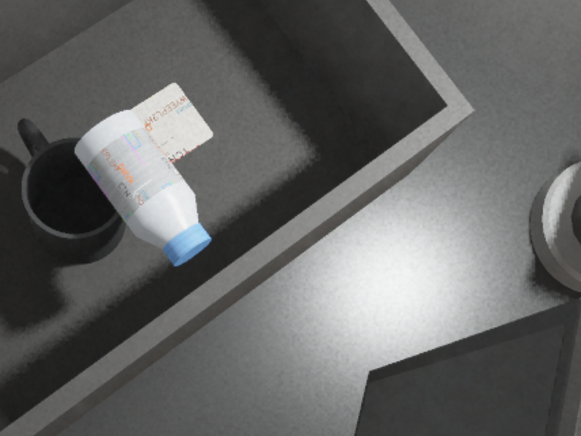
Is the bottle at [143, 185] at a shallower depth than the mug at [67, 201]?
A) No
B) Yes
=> B) Yes
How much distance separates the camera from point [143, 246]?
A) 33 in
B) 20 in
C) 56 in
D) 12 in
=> A) 33 in
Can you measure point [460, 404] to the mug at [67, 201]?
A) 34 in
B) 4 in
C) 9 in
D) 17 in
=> D) 17 in
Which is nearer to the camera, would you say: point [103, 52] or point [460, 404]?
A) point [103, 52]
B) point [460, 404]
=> B) point [460, 404]
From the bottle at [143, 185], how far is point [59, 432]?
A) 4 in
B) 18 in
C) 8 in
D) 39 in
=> C) 8 in
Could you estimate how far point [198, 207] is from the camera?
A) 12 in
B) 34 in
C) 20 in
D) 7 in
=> B) 34 in
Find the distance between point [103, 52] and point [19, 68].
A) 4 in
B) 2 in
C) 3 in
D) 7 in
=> C) 3 in
